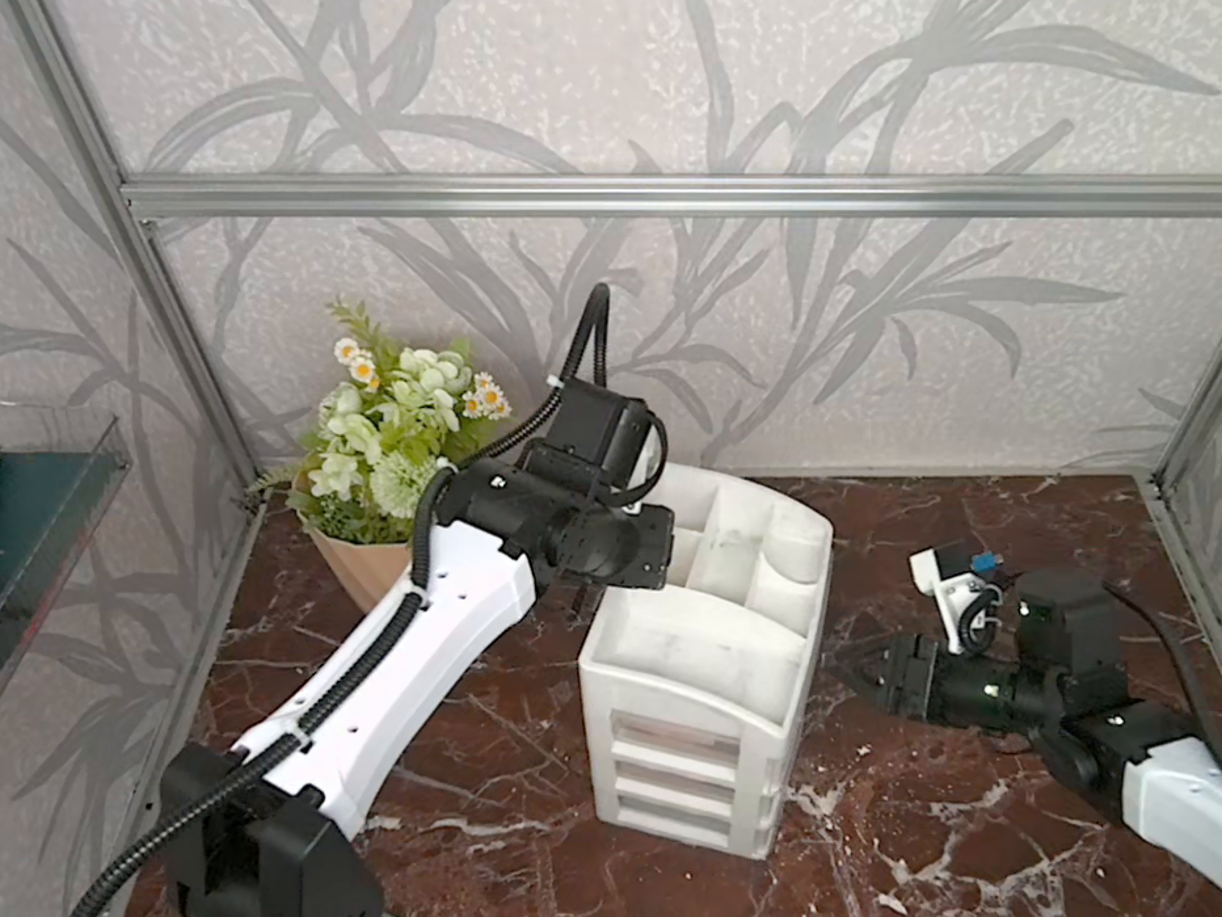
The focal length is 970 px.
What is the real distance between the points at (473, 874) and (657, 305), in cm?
63.2
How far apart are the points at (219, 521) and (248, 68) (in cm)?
55.2
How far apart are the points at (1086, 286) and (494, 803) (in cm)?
84.6
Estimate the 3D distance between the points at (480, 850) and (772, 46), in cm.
79.1
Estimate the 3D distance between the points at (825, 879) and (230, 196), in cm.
87.7
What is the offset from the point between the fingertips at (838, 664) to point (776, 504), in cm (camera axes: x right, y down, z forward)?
-4.7, -13.9, 4.9
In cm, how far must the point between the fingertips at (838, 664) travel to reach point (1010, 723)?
15.5
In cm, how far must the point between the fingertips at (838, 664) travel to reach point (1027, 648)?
17.8
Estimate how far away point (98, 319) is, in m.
0.964
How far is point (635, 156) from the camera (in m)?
0.955
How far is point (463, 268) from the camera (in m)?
1.050
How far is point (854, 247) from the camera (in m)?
1.037
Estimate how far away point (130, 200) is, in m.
0.948
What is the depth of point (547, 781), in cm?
96.5
